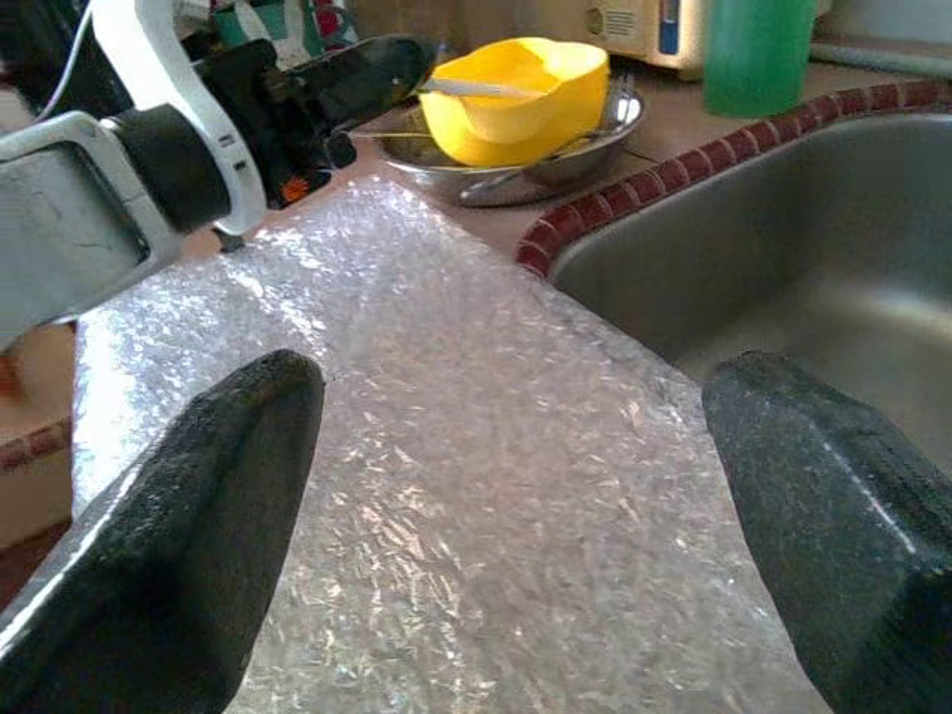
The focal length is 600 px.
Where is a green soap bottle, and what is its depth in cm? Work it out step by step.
Location: (759, 37)
Edge pixels: (705, 53), (806, 60)
Size in the image = sqrt((806 - 705)**2 + (60 - 53)**2) = 101 px
True size ~ 5.8 cm
Depth = focal length * true size / size in the image = 600 * 5.8 / 101 = 34.5 cm
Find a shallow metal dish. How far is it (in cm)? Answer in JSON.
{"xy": [418, 156], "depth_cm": 35.1}
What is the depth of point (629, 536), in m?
0.136
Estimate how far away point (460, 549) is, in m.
0.142
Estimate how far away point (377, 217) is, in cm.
30.3
